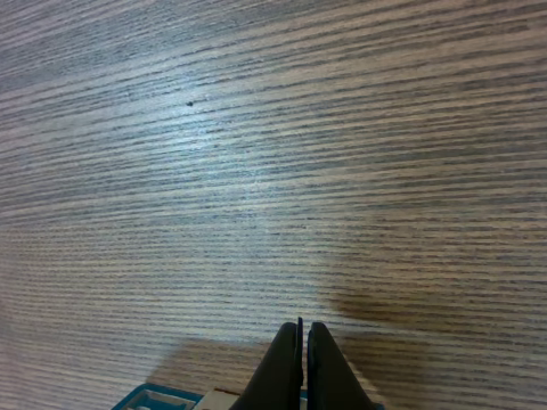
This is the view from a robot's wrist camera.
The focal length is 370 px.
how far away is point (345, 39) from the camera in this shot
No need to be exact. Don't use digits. ninety-two millimetres
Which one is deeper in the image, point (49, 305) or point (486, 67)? point (49, 305)
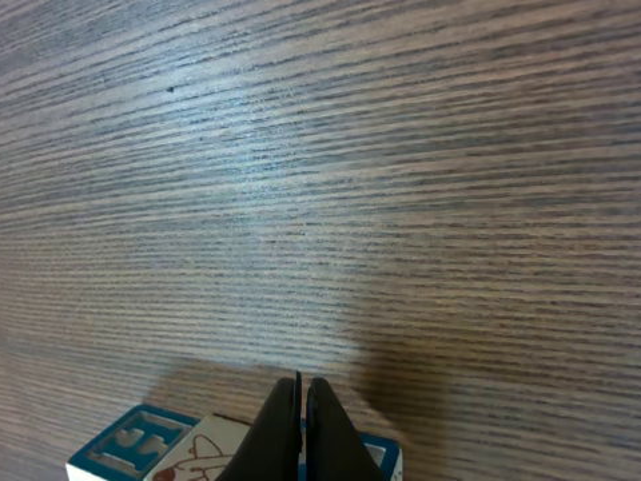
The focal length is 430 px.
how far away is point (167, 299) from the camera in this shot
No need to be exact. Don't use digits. one hundred twenty-eight millimetres
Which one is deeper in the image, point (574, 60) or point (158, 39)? point (158, 39)
